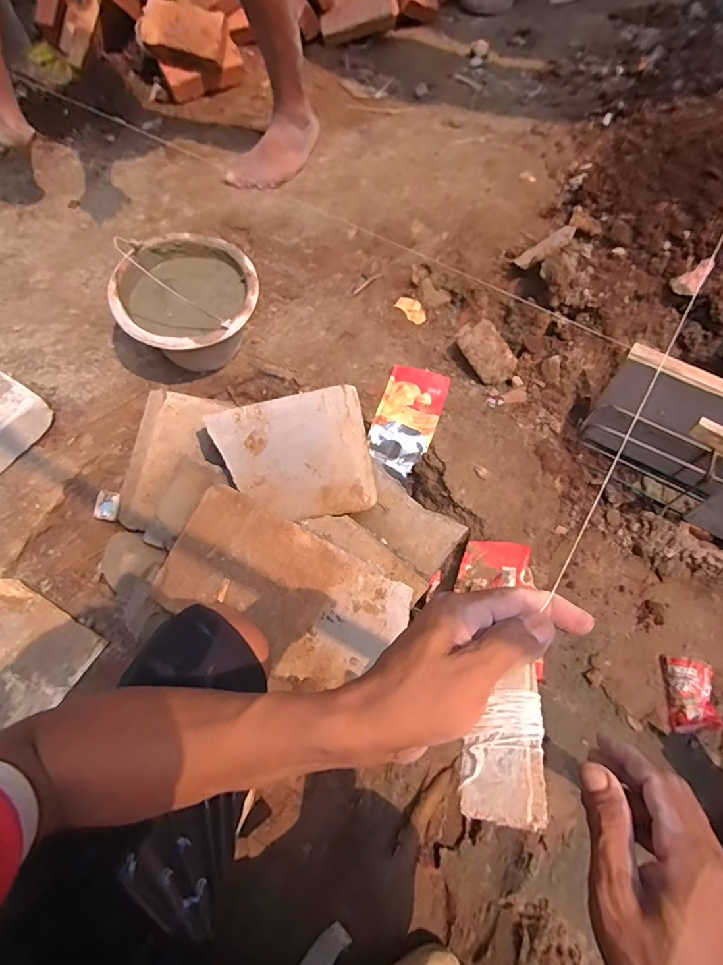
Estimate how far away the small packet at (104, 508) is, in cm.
88.5
